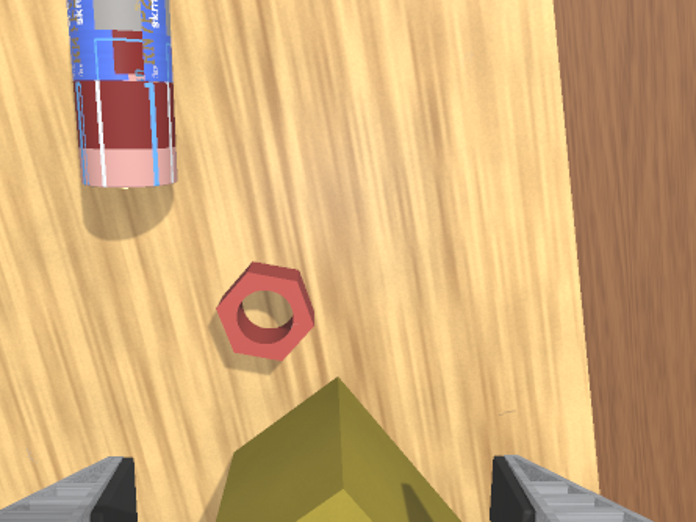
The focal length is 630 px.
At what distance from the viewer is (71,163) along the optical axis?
186 mm

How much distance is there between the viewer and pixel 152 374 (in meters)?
0.203

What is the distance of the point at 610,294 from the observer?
20.3cm

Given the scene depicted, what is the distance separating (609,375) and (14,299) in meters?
0.194

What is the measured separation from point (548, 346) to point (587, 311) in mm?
17

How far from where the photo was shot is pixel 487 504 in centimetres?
21.9

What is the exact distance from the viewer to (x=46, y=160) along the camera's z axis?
0.185 metres

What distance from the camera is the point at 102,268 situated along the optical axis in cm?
19.4

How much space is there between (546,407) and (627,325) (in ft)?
0.122

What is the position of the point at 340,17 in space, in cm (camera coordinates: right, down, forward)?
(-0.2, -7.0, 17.9)

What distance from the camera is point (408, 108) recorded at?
0.186m

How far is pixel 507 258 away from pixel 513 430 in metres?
0.060

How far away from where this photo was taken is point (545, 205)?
0.194 metres

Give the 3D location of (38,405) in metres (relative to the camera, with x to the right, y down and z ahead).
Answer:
(-0.103, 0.048, 0.204)
